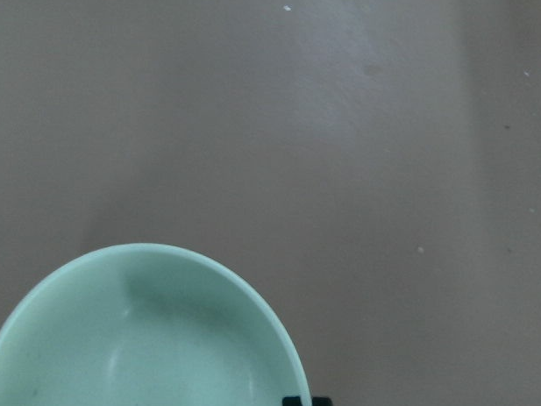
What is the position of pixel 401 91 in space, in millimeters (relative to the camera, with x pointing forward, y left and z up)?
(295, -95, 81)

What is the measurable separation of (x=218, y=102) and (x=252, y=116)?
0.028 meters

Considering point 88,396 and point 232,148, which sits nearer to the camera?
point 88,396

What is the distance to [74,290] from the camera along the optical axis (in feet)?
0.665

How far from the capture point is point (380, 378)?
0.868 ft

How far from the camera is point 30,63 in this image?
0.321 meters

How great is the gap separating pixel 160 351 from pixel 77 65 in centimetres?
23.1

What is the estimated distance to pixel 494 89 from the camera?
0.290 meters

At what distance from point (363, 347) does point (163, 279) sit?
14.1cm

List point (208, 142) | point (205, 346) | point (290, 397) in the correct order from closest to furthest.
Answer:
point (290, 397)
point (205, 346)
point (208, 142)

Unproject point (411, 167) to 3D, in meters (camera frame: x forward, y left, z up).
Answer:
(0.286, -0.100, 0.025)

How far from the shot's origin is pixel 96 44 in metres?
0.320

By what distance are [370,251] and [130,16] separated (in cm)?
26.0

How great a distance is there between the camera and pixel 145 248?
20.4 centimetres

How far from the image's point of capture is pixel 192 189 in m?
0.295

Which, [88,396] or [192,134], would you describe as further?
[192,134]

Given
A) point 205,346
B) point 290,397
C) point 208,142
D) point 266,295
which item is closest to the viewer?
point 290,397

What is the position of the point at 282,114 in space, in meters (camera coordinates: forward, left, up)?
(0.299, -0.009, 0.066)

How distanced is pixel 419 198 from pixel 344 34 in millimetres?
135

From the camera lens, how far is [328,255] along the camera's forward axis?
0.281 meters

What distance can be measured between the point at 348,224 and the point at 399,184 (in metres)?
0.046

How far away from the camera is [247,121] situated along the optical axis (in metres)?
0.300
